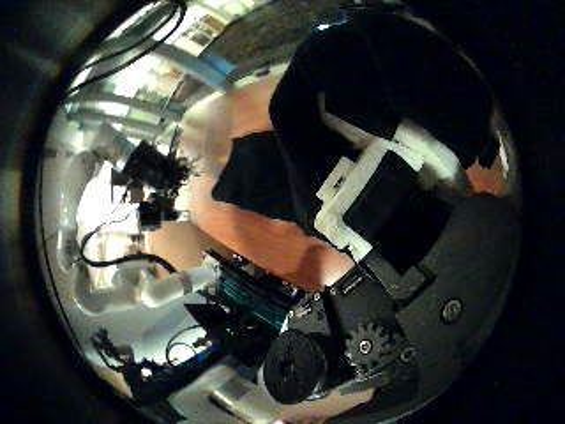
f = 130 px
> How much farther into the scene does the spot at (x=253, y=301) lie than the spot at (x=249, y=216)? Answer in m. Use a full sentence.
From the viewpoint, the spot at (x=253, y=301) is farther than the spot at (x=249, y=216) by approximately 0.058 m.
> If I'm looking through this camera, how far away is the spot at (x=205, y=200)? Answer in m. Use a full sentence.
The estimated depth of the spot at (x=205, y=200) from the camera is 0.480 m.
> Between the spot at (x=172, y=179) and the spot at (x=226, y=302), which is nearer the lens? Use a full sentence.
Of the spot at (x=226, y=302) and the spot at (x=172, y=179), nearest the camera position is the spot at (x=172, y=179).
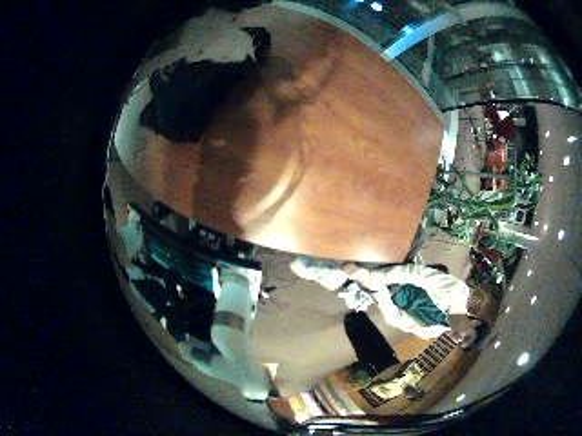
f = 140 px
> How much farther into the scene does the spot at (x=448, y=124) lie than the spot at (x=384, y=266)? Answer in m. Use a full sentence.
From the viewpoint, the spot at (x=448, y=124) is farther than the spot at (x=384, y=266) by approximately 0.305 m.
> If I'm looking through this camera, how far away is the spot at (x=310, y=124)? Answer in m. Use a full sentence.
The estimated depth of the spot at (x=310, y=124) from the camera is 0.263 m.
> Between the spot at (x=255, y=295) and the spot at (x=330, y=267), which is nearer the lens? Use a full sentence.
Of the spot at (x=330, y=267) and the spot at (x=255, y=295), nearest the camera position is the spot at (x=255, y=295).
